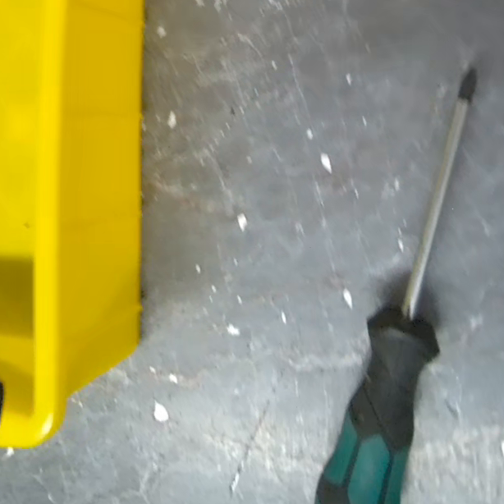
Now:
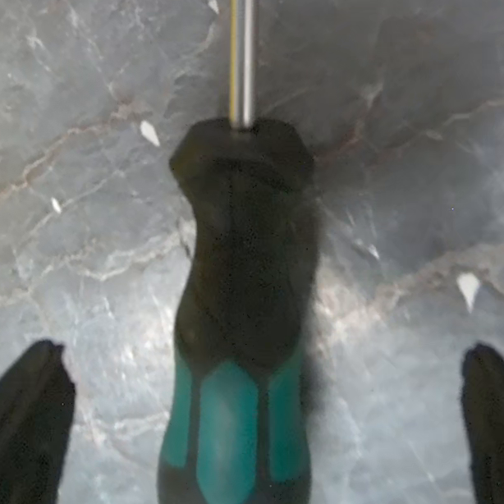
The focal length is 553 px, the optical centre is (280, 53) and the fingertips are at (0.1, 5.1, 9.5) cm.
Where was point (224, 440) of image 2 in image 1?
[366, 478]
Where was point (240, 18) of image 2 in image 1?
[421, 258]
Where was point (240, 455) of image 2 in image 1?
[373, 488]
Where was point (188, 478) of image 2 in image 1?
[342, 491]
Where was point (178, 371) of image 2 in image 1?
[347, 434]
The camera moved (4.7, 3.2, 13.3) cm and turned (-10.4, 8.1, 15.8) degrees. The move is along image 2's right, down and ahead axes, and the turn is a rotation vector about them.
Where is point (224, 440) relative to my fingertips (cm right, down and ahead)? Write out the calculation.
Same point in image 1: (366, 478)
Lens distortion: small
Without the rotation = (366, 478) rotated by (10.4, -8.1, -15.8) degrees = (368, 307)
Disparity in x = 368 − 224 = 144 px
Pixels from centre = 368 − 280 = 88 px
Depth = (focal length × move right − pixels from centre × move ahead) / disparity = (553 × 4.7 − 88 × 13.3) / 144 = (2599.1 − 1170.4) / 144 = 1428.7 / 144 = 9.9 cm
Right of the camera ≈ -1.0 cm
Down from the camera ≈ 6.5 cm
Offset = (right, down, depth) − fingertips = (-1.0, 6.5, 9.9) − (0.1, 5.1, 9.5) = (-1.1, 1.4, 0.4) cm
Between the fingers? maybe
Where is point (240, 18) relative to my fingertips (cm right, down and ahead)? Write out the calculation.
Same point in image 1: (421, 258)
Lens distortion: small
Without the rotation = (421, 258) rotated by (10.4, -8.1, -15.8) degrees = (370, 115)
Disparity in x = 370 − 240 = 130 px
Pixels from centre = 370 − 280 = 90 px
Depth = (focal length × move right − pixels from centre × move ahead) / disparity = (553 × 4.7 − 90 × 13.3) / 130 = (2599.1 − 1197) / 130 = 1402.1 / 130 = 10.8 cm
Right of the camera = (x − centre x) × depth / focal length = (240 − 280) × 10.8 / 553 = -0.8 cm
Down from the camera = (y − centre y) × depth / focal length = (18 − 53) × 10.8 / 553 = -0.7 cm
Offset = (right, down, depth) − fingertips = (-0.8, -0.7, 10.8) − (0.1, 5.1, 9.5) = (-0.9, -5.8, 1.3) cm
Between the fingers? no
